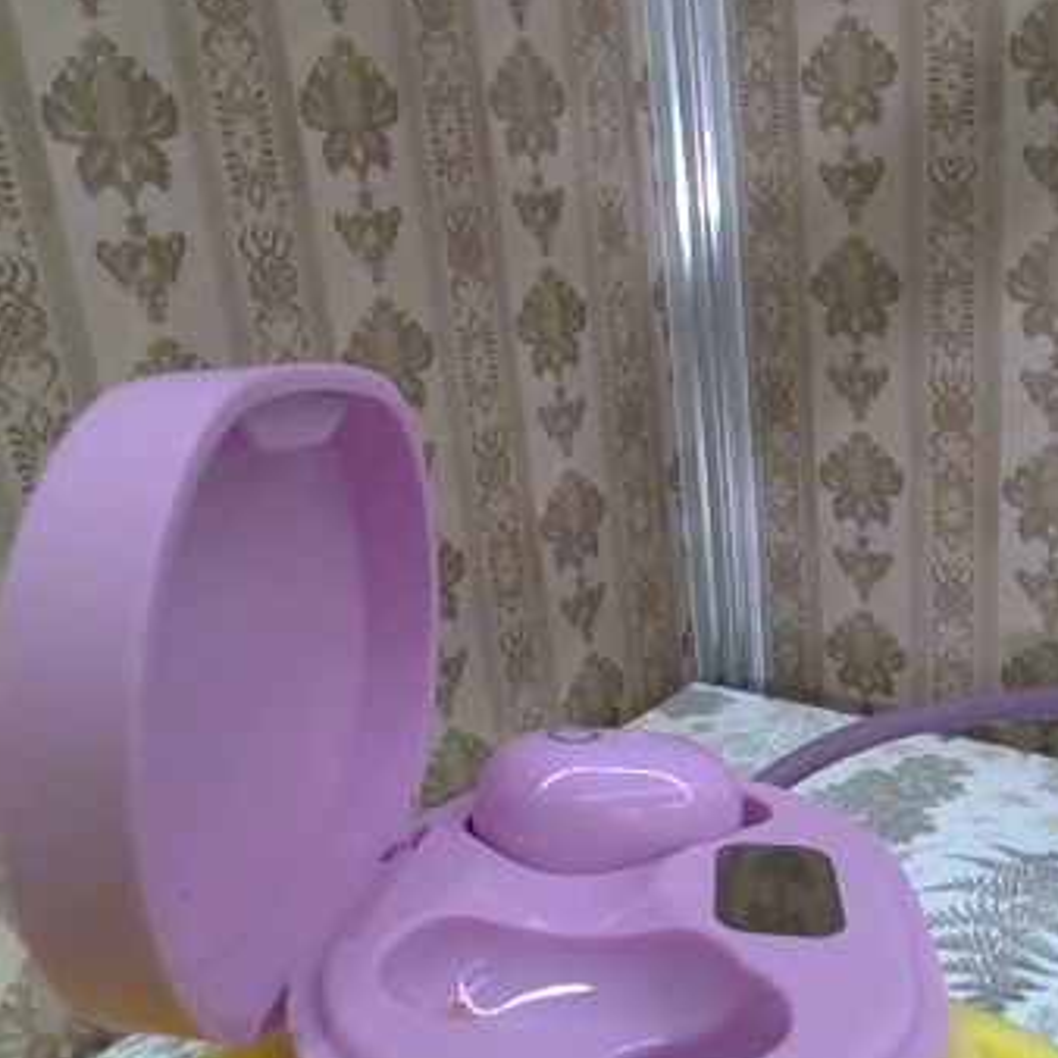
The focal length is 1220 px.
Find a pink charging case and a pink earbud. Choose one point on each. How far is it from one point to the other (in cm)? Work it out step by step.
Pink charging case: pixel (608, 1006), depth ~ 7.9 cm
Pink earbud: pixel (568, 802), depth ~ 9.3 cm
Difference in the image plane ~ 1.2 cm
Depth difference = 9.3 - 7.9 = 1.4 cm
Total distance = sqrt(difference in the image plane**2 + depth difference**2) = sqrt(1.2**2 + 1.4**2) = 1.8 cm
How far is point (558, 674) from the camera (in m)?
0.87
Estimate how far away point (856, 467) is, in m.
0.88
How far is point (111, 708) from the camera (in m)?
0.06
